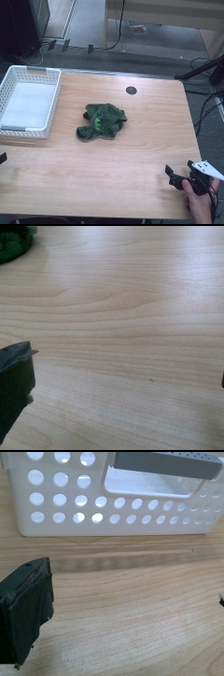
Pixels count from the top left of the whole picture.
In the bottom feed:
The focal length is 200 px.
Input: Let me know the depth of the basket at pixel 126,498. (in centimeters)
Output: 15
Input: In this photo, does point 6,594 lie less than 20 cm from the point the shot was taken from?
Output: yes
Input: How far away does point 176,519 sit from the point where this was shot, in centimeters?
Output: 19
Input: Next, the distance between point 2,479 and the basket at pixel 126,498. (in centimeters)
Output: 14
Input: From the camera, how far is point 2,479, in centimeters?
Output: 21
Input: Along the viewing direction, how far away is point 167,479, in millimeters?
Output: 277
